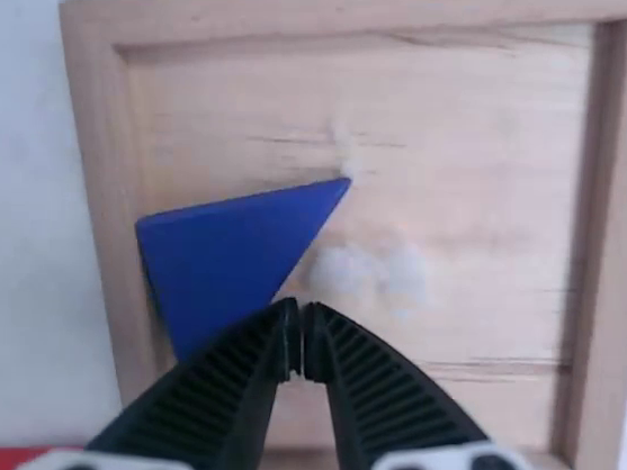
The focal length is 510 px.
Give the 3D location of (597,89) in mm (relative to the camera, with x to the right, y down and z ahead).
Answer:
(58, -30, 103)

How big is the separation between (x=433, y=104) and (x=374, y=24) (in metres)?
0.021

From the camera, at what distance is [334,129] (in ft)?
0.367

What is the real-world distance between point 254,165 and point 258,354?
1.65 inches

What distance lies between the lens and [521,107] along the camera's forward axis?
10.6cm

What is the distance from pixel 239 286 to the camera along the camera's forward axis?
12.1 cm

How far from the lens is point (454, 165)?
110 mm

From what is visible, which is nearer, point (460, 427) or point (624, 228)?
point (460, 427)

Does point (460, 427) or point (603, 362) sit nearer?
point (460, 427)

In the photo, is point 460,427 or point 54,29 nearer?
point 460,427

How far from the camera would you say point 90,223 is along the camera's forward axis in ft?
0.402

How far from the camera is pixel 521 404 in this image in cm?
12.4

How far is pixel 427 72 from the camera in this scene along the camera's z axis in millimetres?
107

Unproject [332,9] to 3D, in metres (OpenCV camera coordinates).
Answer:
(0.004, -0.046, 0.104)

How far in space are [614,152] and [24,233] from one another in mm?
134

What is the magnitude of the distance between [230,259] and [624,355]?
0.302 feet

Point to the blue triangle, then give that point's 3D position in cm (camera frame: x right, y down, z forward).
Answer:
(227, 253), at (-2.0, 0.4, 11.9)

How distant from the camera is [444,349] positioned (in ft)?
0.401
